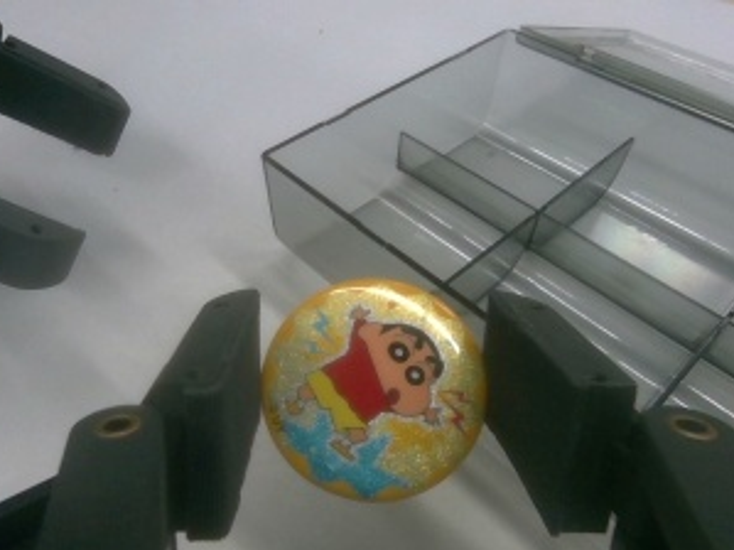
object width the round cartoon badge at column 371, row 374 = 0.04m
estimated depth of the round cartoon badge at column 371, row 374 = 0.09m
